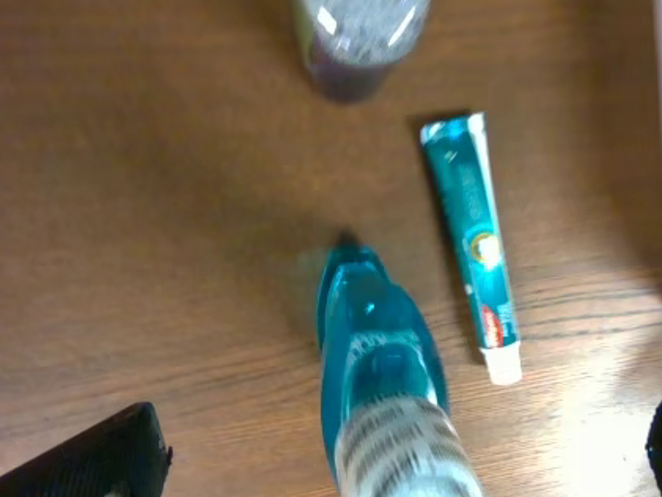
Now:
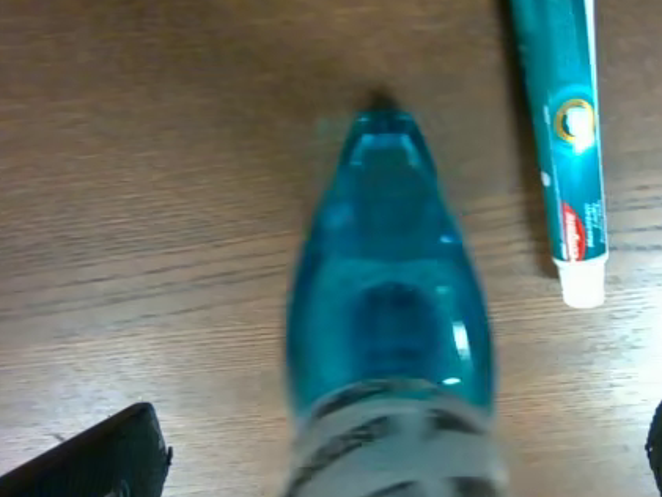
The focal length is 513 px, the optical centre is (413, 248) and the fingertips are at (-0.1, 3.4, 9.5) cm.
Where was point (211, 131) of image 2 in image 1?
[218, 266]
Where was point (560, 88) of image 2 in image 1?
[472, 226]
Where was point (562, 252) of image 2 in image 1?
[486, 342]
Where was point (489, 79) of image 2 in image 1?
[423, 222]
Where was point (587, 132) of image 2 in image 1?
[494, 255]
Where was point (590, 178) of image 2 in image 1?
[500, 286]
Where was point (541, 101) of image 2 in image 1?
[460, 235]
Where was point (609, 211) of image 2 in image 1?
[516, 310]
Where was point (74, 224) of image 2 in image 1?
[96, 345]
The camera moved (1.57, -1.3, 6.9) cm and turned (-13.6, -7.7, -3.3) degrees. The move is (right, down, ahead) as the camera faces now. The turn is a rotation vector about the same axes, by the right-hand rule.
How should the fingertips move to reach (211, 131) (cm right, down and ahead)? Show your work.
In image 1: (218, 266)
Lens distortion: small
With the camera's turn undone = (218, 266) rotated by (13.6, 7.7, 3.3) degrees = (293, 135)
Shift in x = 293 - 211 = 82 px
Pixels from centre = 293 - 413 = -120 px
Depth = (focal length × move right - pixels from centre × move ahead) / shift = (513 × 1.57 - (-120) × 6.9) / 82 = (805.41 - (-828)) / 82 = 1633.41 / 82 = 19.9 cm
Right of the camera = (x - centre x) × depth / focal length = (211 - 413) × 19.9 / 513 = -7.8 cm
Down from the camera = (y - centre y) × depth / focal length = (131 - 248) × 19.9 / 513 = -4.5 cm
From the fingertips = (right, down, depth) - fingertips = (-7.8, -4.5, 19.9) - (-0.1, 3.4, 9.5) = (-7.7, -7.9, 10.4) cm
Between the fingers? no
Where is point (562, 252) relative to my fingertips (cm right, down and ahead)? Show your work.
In image 1: (486, 342)
Lens distortion: small
With the camera's turn undone = (486, 342) rotated by (13.6, 7.7, 3.3) degrees = (554, 226)
Shift in y = 226 - 252 = -26 px
Pixels from centre = 226 - 248 = -22 px
Depth = (focal length × move down - pixels from centre × move ahead) / shift = (513 × (-1.3) - (-22) × 6.9) / (-26) = (-666.9 - (-151.8)) / (-26) = -515.1 / (-26) = 19.8 cm
Right of the camera = (x - centre x) × depth / focal length = (562 - 413) × 19.8 / 513 = 5.8 cm
Down from the camera = (y - centre y) × depth / focal length = (252 - 248) × 19.8 / 513 = 0.2 cm
From the fingertips = (right, down, depth) - fingertips = (5.8, 0.2, 19.8) - (-0.1, 3.4, 9.5) = (5.9, -3.2, 10.3) cm
Between the fingers? no
